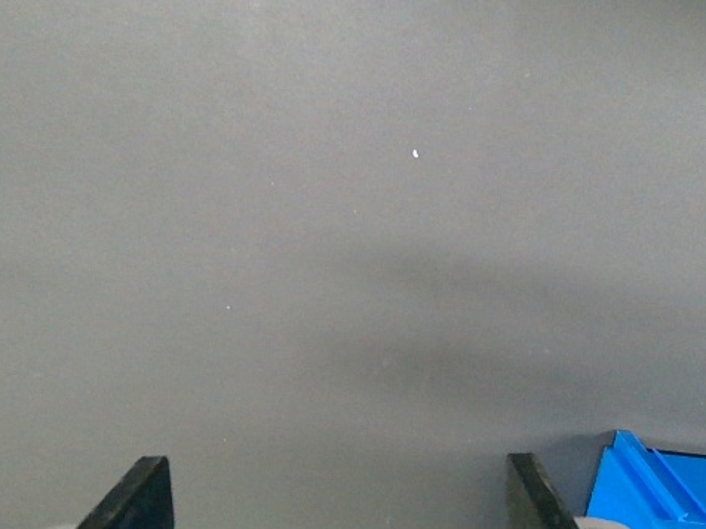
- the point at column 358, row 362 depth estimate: 561 millimeters
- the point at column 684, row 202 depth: 508 millimeters
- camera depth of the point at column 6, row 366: 578 millimeters
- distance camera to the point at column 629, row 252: 522 millimeters
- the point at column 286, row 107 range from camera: 501 millimeters
